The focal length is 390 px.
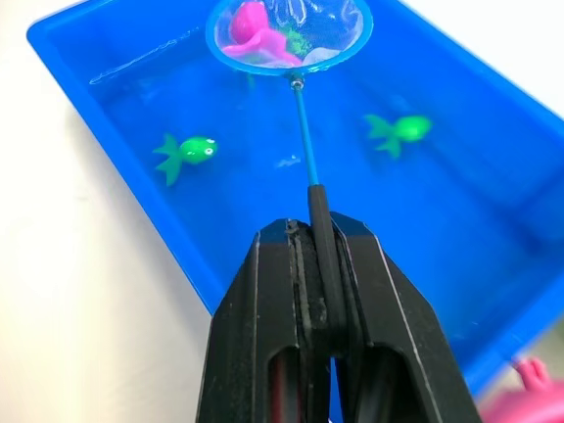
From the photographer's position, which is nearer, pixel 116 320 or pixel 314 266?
pixel 314 266

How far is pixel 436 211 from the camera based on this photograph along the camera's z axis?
0.219 meters

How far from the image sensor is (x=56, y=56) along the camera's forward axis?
0.727ft

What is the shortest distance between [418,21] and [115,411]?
0.263 m

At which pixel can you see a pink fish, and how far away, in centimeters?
(249,32), 18.1 centimeters

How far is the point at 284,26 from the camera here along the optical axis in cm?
18.9

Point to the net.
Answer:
[288, 28]

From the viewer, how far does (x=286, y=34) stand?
0.615ft

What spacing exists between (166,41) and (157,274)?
6.72 inches

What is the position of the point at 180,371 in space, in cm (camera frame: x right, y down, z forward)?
(-5.3, 8.4, 20.1)

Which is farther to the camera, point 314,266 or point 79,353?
point 79,353

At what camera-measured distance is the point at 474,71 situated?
19.6 centimetres

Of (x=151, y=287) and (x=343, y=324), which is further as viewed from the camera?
(x=151, y=287)

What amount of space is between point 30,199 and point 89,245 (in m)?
0.056

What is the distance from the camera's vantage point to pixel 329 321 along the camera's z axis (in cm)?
6.2

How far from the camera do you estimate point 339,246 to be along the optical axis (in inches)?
2.94

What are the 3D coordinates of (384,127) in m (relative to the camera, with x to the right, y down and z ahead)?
(0.065, -0.053, 0.244)

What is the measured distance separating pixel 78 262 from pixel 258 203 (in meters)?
0.112

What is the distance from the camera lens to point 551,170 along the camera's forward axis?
0.184 meters
